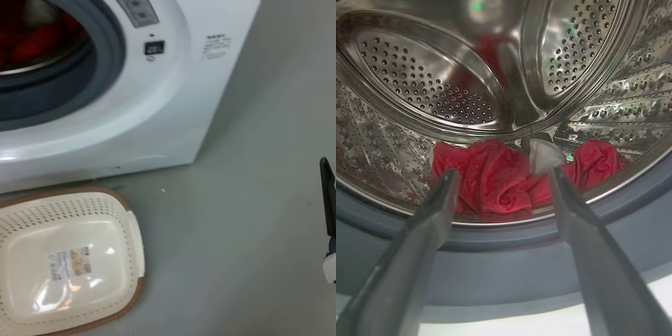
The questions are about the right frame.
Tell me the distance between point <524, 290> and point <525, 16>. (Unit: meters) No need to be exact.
0.43 metres

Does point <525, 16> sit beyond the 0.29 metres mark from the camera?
yes

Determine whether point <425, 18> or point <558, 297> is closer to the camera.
point <558, 297>

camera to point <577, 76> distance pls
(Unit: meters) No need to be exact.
0.47 metres

